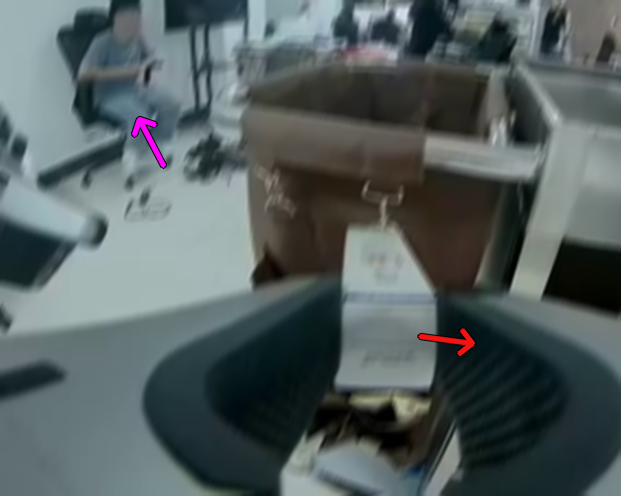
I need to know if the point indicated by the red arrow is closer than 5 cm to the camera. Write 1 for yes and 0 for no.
0
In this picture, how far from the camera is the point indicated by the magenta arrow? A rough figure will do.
228 cm.
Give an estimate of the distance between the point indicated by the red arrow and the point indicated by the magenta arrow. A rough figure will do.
272 cm.
